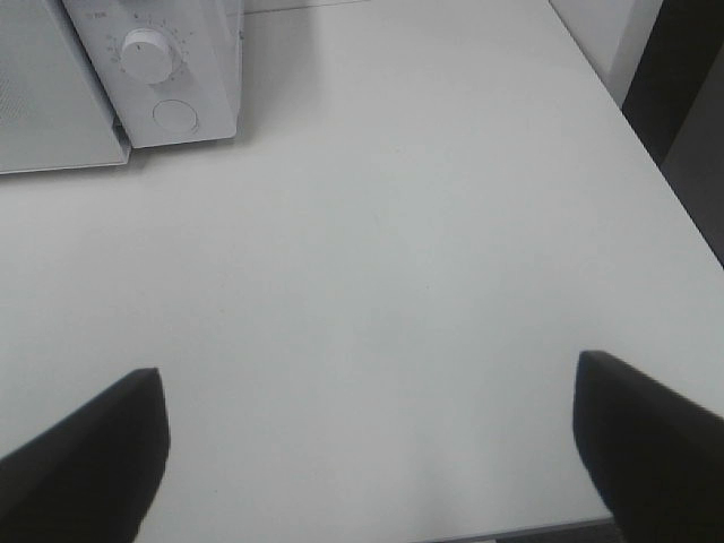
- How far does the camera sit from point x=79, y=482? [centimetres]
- Roughly 8.6cm.
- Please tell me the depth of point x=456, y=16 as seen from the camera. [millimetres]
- Roughly 641mm.
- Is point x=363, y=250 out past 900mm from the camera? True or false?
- False.
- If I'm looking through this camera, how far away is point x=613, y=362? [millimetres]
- Roughly 109mm.
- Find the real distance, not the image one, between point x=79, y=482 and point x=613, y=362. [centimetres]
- Roughly 9.5cm.
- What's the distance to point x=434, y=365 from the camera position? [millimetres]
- Roughly 381mm.
